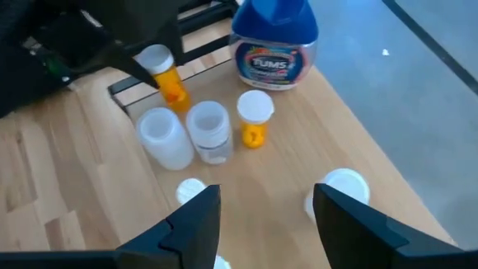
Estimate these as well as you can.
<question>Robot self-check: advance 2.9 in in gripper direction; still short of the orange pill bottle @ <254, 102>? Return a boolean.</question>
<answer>true</answer>
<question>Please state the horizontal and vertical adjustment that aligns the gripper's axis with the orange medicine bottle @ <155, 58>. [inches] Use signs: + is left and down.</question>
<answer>[3.5, -1.9]</answer>
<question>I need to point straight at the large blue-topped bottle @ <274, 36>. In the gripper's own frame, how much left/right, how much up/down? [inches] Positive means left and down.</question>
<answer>[-0.5, -2.5]</answer>
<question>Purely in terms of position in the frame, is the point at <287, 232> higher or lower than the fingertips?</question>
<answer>lower</answer>
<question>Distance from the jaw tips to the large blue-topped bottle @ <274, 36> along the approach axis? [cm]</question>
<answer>12.8</answer>
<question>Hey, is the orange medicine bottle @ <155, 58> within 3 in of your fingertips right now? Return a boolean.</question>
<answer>false</answer>
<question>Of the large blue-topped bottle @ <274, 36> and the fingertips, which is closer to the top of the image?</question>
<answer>the large blue-topped bottle @ <274, 36></answer>
